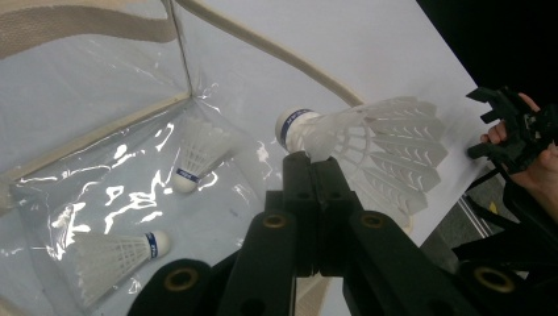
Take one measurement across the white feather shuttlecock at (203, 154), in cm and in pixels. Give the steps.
True span ~ 7.1 cm
Opposite edges: (196, 186), (210, 124)
Span in pixels = sqrt((210 - 196)**2 + (186 - 124)**2) = 64 px
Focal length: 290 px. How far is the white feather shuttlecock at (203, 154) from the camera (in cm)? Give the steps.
Distance = focal length * true span / span in pixels = 290 * 7.1 / 64 = 32.2 cm
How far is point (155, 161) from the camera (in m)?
0.32
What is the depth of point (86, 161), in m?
0.29
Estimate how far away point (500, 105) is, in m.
0.45
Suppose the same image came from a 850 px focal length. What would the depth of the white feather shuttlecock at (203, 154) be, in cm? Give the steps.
Distance = focal length * true span / span in pixels = 850 * 7.1 / 64 = 94.3 cm
